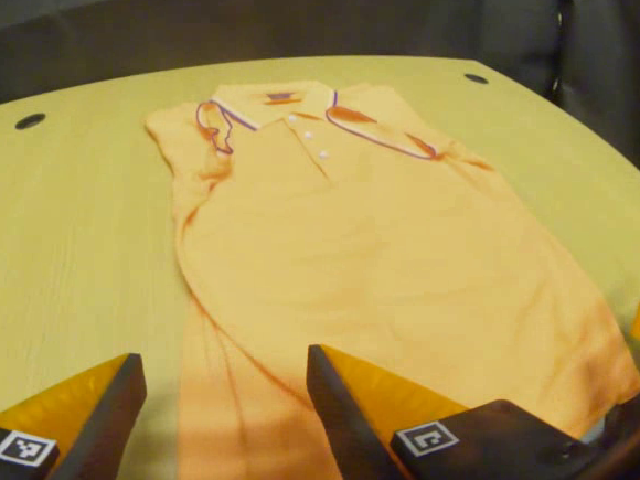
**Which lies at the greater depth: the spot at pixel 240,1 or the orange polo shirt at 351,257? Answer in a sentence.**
That's the spot at pixel 240,1.

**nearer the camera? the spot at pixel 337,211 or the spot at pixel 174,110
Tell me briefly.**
Should be the spot at pixel 337,211.

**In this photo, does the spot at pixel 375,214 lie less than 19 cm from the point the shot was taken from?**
no

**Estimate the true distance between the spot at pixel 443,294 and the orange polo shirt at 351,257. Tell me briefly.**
7.7 cm or so.

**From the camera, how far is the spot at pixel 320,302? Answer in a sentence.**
It's 23.4 cm away.

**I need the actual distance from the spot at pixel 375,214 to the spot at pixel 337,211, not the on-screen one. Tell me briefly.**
Close to 3.4 cm.

